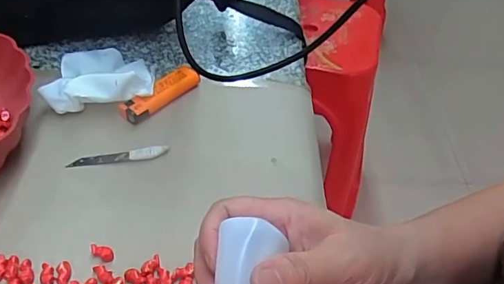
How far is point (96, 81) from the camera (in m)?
0.411
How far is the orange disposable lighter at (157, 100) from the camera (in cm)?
42.3
